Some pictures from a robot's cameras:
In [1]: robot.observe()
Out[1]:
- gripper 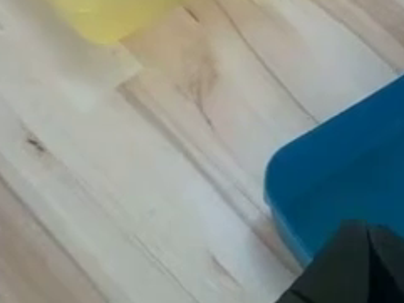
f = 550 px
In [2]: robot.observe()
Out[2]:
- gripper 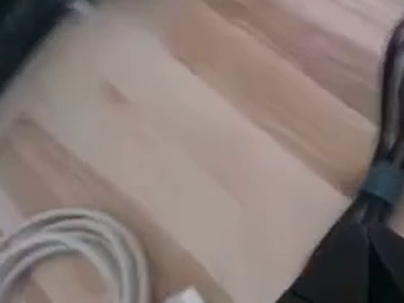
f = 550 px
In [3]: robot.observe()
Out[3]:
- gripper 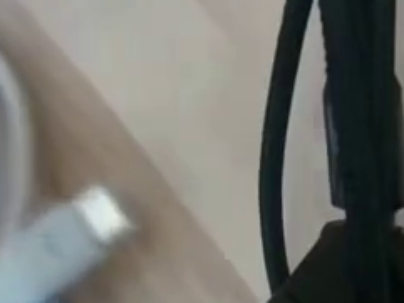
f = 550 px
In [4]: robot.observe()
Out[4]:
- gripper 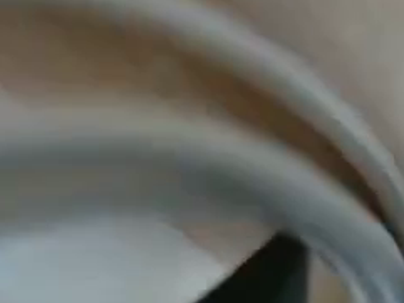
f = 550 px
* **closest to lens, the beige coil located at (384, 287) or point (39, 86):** point (39, 86)
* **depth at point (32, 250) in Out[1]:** 30.0 cm
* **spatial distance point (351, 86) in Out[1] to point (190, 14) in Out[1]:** 10.9 cm
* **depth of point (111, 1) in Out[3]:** 18.2 cm
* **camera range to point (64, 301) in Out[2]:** 38.4 cm
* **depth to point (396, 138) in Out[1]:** 30.7 cm
